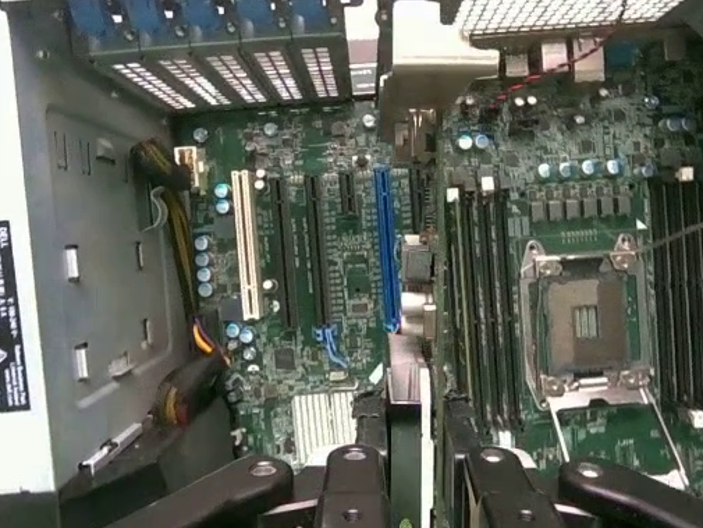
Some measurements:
The difference in camera distance, the point at (653, 151) minus the point at (146, 70), is 75 millimetres.
The real-world distance between the green motherboard at (351, 312) and the open silver processor socket at (581, 318) is approximately 138 millimetres.
The distance from the camera to the open silver processor socket at (581, 318) is 322 millimetres.
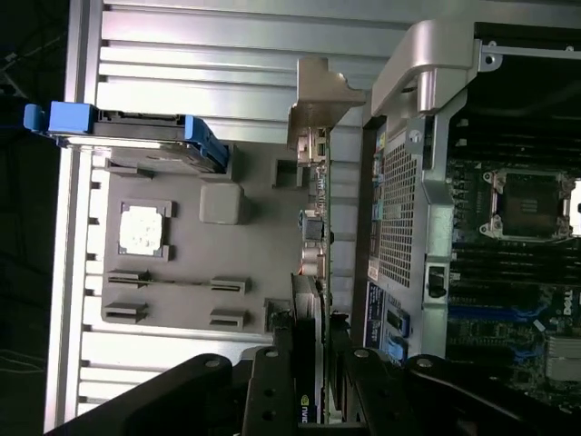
The difference in camera distance, the point at (196, 74) minus the gpu at (313, 227), is 244 millimetres.
The real-world distance between the gpu at (313, 227) and the point at (467, 349) is approximately 314 millimetres.
The distance from the camera to the point at (221, 186) is 249 millimetres.
